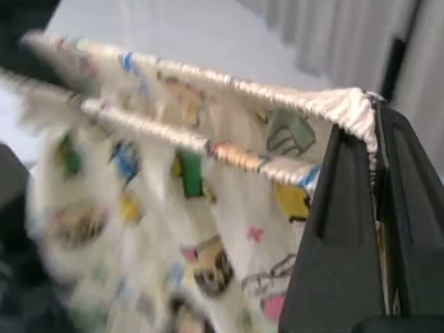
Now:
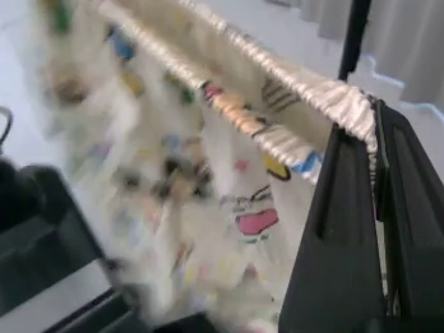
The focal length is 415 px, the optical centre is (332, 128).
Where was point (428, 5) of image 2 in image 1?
out of view
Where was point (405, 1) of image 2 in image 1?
[430, 75]
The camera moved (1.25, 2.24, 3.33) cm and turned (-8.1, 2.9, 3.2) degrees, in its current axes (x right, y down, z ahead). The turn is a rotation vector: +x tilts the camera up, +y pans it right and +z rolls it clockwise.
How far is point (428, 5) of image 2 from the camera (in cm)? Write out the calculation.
In image 1: out of view, so can't triangulate
Estimated depth ~ 143.8 cm
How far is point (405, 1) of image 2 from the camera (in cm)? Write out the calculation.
In image 1: (430, 75)
Lens distortion: small
Corrected for the turn = (430, 75) rotated by (8.1, -2.9, -3.2) degrees = (406, 10)
Parallax in y = 10 - 1 = 9 px, too small to triangulate
Estimated depth ~ 153.7 cm
